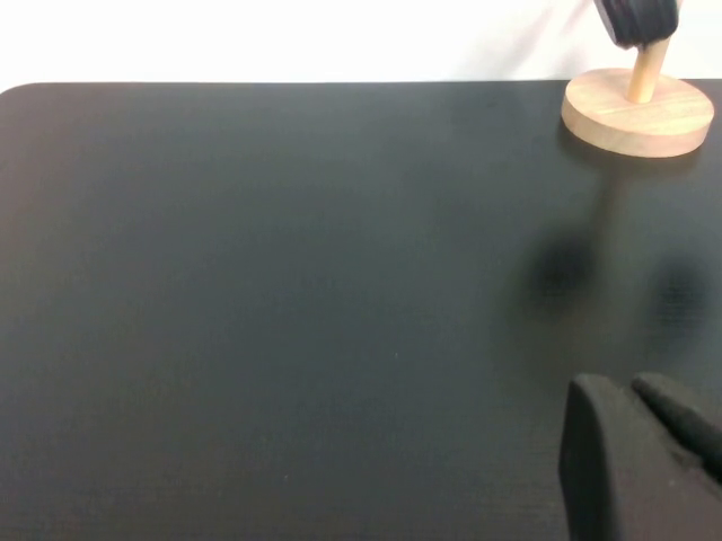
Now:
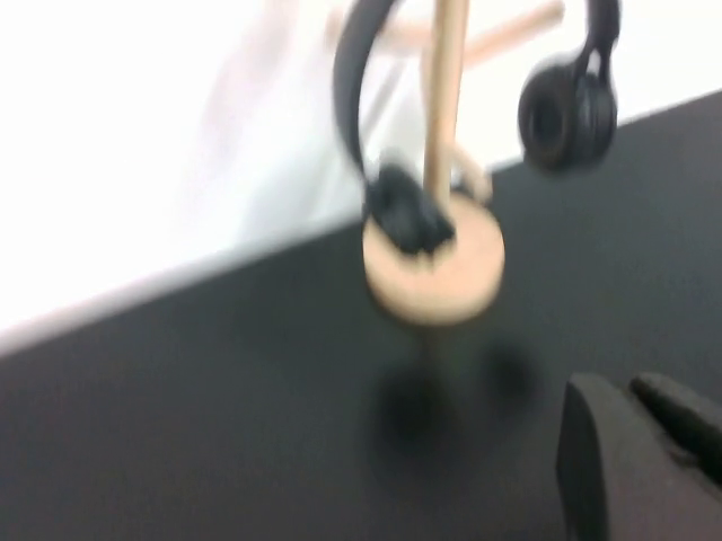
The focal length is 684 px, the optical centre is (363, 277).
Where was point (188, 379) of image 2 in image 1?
[351, 127]
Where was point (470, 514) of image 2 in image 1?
[587, 254]
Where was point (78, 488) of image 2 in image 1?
[233, 169]
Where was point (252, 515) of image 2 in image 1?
[374, 212]
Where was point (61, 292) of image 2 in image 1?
[266, 48]
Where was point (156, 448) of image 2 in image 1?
[306, 159]
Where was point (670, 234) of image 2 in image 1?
out of view
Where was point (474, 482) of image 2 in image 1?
[599, 237]
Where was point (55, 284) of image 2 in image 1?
[264, 37]
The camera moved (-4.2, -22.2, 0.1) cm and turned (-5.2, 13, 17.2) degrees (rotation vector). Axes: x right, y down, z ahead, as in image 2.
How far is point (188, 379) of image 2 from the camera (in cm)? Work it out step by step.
Match in image 1: (351, 127)
Lens distortion: small
With the camera's turn undone = (351, 127) rotated by (5.2, -13, -17.2) degrees = (135, 89)
Parallax in y = 89 − 379 = -290 px
Pixels from centre = 89 − 277 = -188 px
Depth = (focal length × move down − pixels from centre × move ahead) ÷ parallax = (684 × (-22.2) − (-188) × 0.1) ÷ (-290) = (-15184.8 − (-18.8)) ÷ (-290) = -15166 ÷ (-290) = 52.3 cm
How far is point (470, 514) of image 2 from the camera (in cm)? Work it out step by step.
Match in image 1: (587, 254)
Lens distortion: small
With the camera's turn undone = (587, 254) rotated by (5.2, -13, -17.2) degrees = (403, 154)
Parallax in y = 154 − 514 = -360 px
Pixels from centre = 154 − 277 = -123 px
Depth = (focal length × move down − pixels from centre × move ahead) ÷ parallax = (684 × (-22.2) − (-123) × 0.1) ÷ (-360) = (-15184.8 − (-12.3)) ÷ (-360) = -15172.5 ÷ (-360) = 42.1 cm
